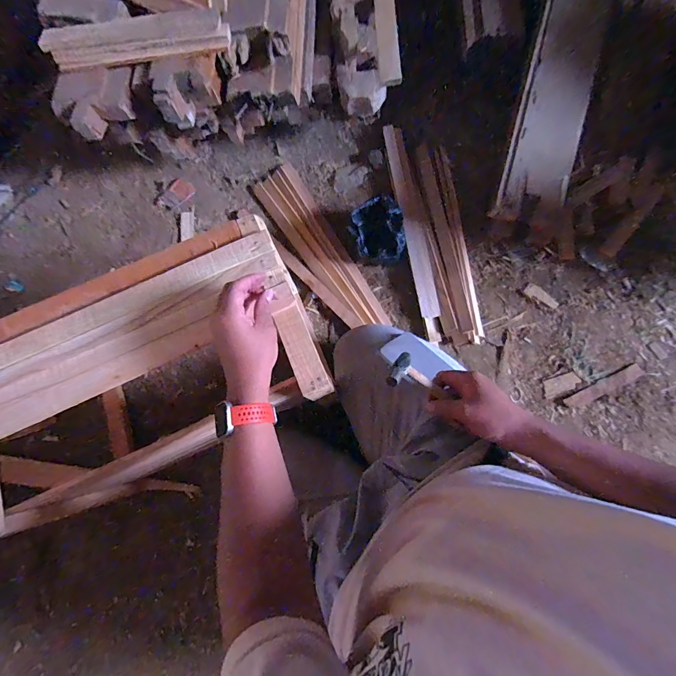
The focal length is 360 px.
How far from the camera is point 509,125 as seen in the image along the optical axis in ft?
2.615

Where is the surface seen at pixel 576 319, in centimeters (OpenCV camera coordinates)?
(53.8, -4.2, 81.3)

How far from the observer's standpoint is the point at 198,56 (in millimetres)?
591

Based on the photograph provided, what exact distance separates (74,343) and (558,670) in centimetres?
62.5

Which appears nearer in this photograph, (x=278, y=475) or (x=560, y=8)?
(x=278, y=475)

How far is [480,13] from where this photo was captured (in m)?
0.798

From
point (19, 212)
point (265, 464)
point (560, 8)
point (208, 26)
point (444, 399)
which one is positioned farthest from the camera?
point (19, 212)

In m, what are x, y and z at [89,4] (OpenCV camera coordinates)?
(-0.400, -0.538, 0.583)

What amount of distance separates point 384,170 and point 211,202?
454mm

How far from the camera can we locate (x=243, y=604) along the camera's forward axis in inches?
14.05

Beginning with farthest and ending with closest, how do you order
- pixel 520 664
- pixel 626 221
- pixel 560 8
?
pixel 626 221 → pixel 560 8 → pixel 520 664

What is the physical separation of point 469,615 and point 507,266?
76.9 cm

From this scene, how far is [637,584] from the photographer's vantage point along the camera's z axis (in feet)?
0.722

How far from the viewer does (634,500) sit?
38.0 cm

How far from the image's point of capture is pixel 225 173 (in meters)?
0.959

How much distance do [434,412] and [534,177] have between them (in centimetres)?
56.8

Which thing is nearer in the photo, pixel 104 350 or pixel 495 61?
pixel 104 350

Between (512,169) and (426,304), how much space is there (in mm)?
327

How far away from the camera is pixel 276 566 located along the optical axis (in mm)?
383

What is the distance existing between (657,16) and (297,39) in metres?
0.935

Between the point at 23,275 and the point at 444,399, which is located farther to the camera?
the point at 23,275

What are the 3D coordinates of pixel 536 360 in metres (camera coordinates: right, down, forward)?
(0.438, 0.049, 0.800)

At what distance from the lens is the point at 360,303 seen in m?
0.853
